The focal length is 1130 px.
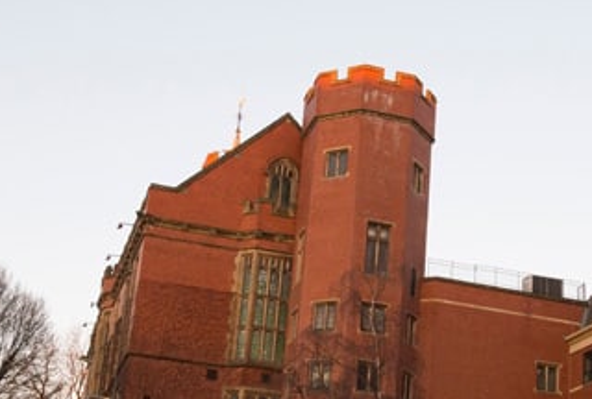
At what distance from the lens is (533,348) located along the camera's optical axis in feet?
171

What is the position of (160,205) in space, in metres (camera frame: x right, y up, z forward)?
(-6.14, -0.33, 52.09)

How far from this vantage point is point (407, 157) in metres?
47.9

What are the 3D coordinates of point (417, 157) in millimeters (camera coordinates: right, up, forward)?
(5226, 1782, 48528)

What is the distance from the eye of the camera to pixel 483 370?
49.6 m

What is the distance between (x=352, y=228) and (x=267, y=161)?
905cm

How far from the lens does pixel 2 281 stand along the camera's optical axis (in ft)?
145

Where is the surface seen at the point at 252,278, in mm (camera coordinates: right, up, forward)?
(-1925, -3534, 50643)

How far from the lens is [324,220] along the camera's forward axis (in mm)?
47357

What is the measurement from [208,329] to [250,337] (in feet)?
6.41

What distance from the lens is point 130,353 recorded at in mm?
49255

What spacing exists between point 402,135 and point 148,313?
533 inches

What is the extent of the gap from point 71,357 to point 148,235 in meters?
9.17

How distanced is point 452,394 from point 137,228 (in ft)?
54.9

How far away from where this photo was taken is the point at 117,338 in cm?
5585

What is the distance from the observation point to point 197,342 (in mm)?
49961

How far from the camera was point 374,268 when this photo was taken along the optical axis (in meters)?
46.1

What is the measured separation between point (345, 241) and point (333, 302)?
261 cm
